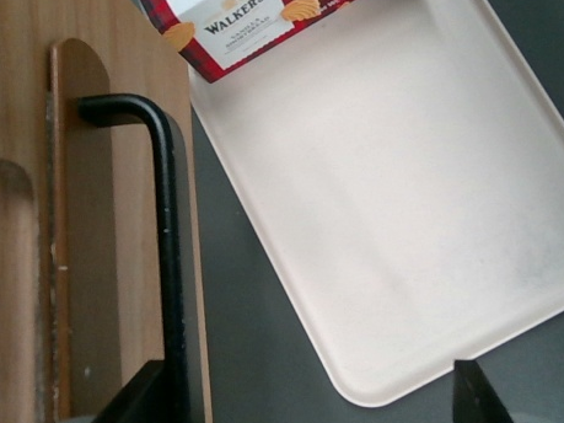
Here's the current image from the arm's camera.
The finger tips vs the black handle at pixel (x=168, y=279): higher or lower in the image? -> lower
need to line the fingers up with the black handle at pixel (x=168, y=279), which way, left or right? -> left
